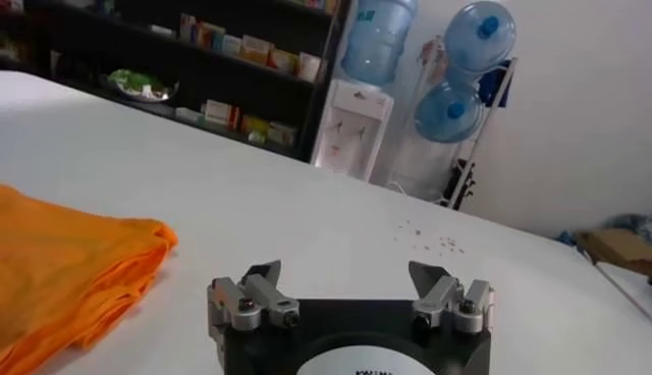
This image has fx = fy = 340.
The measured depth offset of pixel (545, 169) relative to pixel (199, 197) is one hundred thirty-eight centimetres.
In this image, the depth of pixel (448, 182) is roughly one hundred eighty-two centimetres.
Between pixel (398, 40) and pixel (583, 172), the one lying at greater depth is pixel (583, 172).
